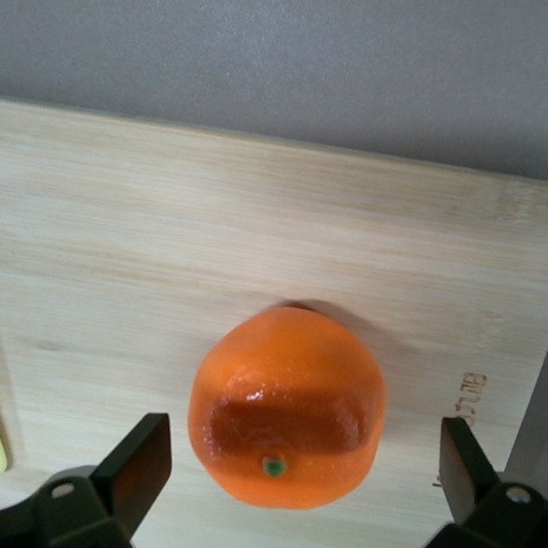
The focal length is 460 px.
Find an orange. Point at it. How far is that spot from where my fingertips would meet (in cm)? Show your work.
Where the fingertips would meet: at (306, 442), depth ≈ 16.4 cm
Orange: at (288, 405), depth ≈ 15.5 cm
Forward = object depth - fingertip depth = 15.5 - 16.4 = -0.9 cm
Right of the fingertips ≈ -0.6 cm
Down from the fingertips ≈ -1.6 cm
Distance = sqrt(forward^2 + right^2 + down^2) = sqrt((-0.9)^2 + (-0.6)^2 + (-1.6)^2) = 1.9 cm
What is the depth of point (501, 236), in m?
0.180
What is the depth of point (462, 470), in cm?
12.4
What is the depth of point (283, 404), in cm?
15.5
